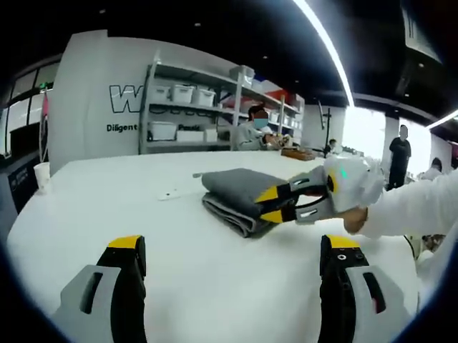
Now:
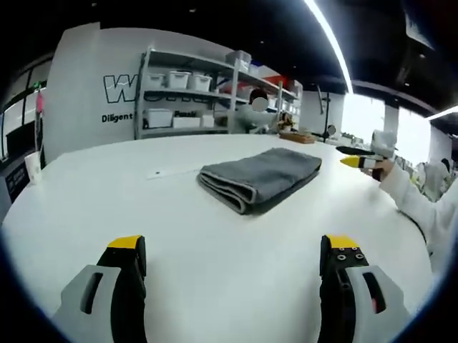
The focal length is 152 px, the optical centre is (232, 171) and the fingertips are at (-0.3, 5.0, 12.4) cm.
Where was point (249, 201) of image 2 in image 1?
[251, 225]
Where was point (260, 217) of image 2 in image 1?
[261, 238]
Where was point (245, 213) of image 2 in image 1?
[247, 236]
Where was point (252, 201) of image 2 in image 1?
[254, 225]
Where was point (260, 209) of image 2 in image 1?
[262, 232]
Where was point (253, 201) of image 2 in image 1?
[255, 225]
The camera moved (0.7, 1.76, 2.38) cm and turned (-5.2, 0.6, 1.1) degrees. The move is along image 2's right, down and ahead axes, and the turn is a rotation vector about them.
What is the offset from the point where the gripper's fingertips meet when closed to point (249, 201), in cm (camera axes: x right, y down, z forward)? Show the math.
In image 1: (251, 225)
Lens distortion: small
Without the rotation = (251, 225) rotated by (5.2, -0.6, -1.1) degrees = (250, 210)
Parallax in y = 210 - 201 = 9 px, too small to triangulate
Depth ≈ 19.8 cm
Right of the camera = (x - centre x) · depth / focal length = (249 - 232) · 19.8 / 152 = 2.2 cm
Down from the camera = (y - centre y) · depth / focal length = (201 - 171) · 19.8 / 152 = 3.9 cm
From the fingertips = (right, down, depth) - fingertips = (2.2, 3.9, 19.8) - (-0.3, 5.0, 12.4) = (2.5, -1.1, 7.4) cm
Between the fingers? no
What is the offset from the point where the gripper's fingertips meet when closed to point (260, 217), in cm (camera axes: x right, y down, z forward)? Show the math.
In image 1: (261, 238)
Lens distortion: small
Without the rotation = (261, 238) rotated by (5.2, -0.6, -1.1) degrees = (259, 221)
Parallax in y = 221 - 217 = 4 px, too small to triangulate
Depth ≈ 19.7 cm
Right of the camera ≈ 3.8 cm
Down from the camera ≈ 6.2 cm
From the fingertips = (right, down, depth) - fingertips = (3.8, 6.2, 19.7) - (-0.3, 5.0, 12.4) = (4.1, 1.2, 7.3) cm
Between the fingers? no
